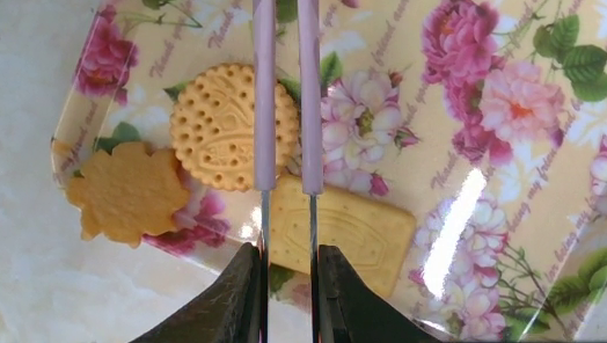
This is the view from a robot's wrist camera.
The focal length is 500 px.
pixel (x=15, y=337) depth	0.22 meters
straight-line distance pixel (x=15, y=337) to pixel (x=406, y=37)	0.21 meters
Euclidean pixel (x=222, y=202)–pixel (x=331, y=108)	0.06 meters
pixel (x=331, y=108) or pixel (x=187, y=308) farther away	Pixel (x=331, y=108)
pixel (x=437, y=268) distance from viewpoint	0.20 meters
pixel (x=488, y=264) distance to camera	0.20 meters
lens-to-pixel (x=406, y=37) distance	0.19 meters
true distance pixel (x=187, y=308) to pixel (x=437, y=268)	0.13 meters
